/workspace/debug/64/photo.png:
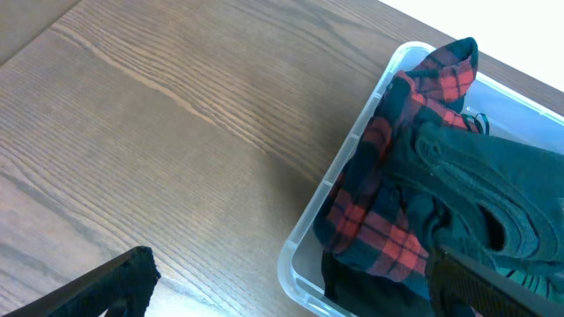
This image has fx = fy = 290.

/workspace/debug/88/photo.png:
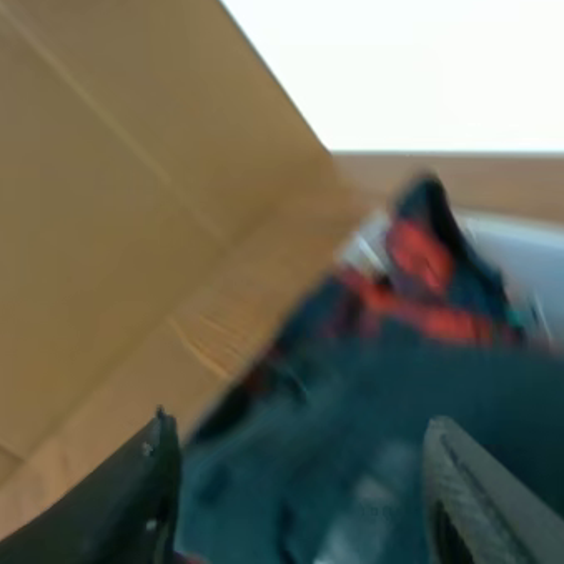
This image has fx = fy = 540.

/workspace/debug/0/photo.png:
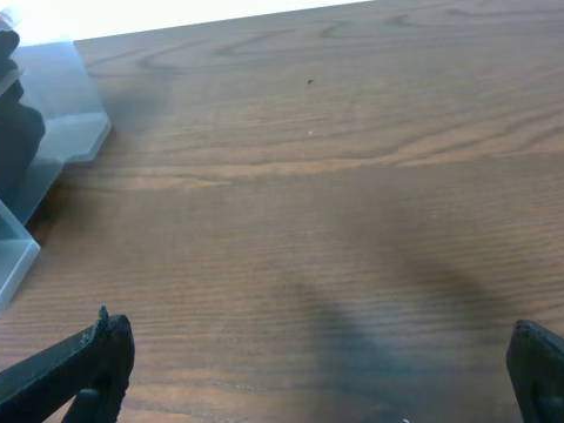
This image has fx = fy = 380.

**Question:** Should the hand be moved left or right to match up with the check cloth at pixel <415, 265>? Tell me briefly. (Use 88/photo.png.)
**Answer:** My answer: right.

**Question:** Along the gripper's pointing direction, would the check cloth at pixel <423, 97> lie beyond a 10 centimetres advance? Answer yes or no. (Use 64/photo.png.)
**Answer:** yes

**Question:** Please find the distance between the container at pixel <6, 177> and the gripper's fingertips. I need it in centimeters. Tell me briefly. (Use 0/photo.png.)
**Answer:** About 33.2 centimetres from the container at pixel <6, 177>.

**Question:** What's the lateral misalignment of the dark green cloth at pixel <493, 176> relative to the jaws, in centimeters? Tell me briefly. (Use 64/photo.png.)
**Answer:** Probably 16.0 centimetres to the right.

